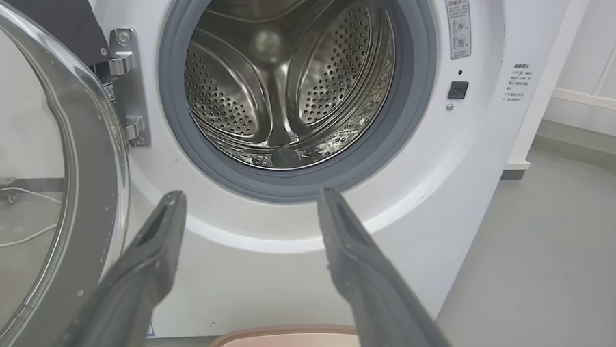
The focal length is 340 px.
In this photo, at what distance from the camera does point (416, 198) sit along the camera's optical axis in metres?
0.520

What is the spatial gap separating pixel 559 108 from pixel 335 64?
4.933ft

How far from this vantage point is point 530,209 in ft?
3.820

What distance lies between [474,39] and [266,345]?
49.9 cm

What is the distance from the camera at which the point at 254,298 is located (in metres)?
0.558

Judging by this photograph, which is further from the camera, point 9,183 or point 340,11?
point 340,11

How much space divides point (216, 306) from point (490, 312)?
596 millimetres

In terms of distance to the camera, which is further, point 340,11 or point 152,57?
point 340,11

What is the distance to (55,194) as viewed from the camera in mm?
259

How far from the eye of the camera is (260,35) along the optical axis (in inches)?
28.98

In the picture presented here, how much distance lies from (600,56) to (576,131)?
1.112 ft

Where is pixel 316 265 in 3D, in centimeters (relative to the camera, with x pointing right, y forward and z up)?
(1.3, 54.5, -14.9)

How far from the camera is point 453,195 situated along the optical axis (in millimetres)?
522

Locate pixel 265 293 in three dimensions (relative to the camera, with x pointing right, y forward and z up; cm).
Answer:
(-7.2, 55.6, -20.2)

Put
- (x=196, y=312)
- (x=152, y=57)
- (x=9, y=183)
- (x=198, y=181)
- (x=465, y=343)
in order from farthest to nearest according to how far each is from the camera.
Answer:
(x=465, y=343) > (x=196, y=312) > (x=198, y=181) > (x=152, y=57) > (x=9, y=183)

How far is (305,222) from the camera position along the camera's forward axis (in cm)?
51.9

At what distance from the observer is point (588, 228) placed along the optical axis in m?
1.096

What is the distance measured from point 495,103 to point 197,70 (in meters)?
0.568

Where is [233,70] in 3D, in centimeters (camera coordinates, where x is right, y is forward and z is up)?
(-17.0, 74.7, 23.5)

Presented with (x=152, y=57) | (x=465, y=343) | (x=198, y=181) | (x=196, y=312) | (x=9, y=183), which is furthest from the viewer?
(x=465, y=343)

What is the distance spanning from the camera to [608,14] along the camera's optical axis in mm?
1552

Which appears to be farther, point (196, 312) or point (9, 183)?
point (196, 312)

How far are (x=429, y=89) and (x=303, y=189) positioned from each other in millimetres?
211
